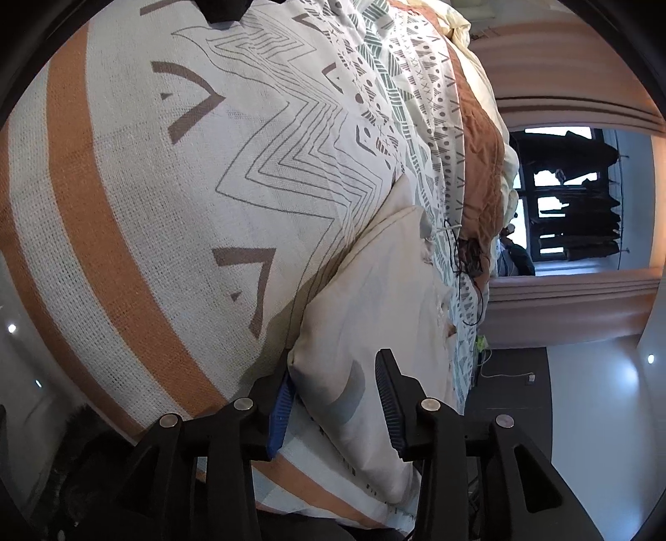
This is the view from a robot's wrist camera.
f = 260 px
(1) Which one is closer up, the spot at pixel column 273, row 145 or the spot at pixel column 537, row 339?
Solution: The spot at pixel column 273, row 145 is the nearer one.
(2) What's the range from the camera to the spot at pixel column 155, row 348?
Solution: Looks like 64 mm.
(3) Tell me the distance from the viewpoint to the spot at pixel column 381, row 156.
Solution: 265 mm from the camera.
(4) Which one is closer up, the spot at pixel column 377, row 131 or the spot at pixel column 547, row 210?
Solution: the spot at pixel column 377, row 131
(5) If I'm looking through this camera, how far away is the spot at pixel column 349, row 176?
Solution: Roughly 181 mm from the viewpoint.
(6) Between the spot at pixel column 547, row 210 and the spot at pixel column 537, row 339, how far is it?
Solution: Estimated: 1295 mm.
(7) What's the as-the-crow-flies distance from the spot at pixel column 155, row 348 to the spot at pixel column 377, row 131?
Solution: Looks like 337 mm.
